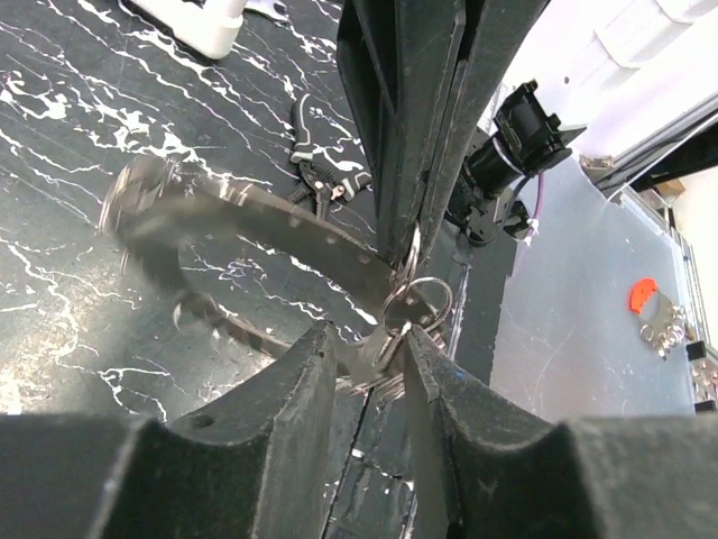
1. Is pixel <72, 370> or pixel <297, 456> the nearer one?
pixel <297, 456>
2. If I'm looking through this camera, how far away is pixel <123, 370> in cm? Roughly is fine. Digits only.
31
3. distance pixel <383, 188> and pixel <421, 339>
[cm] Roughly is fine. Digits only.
5
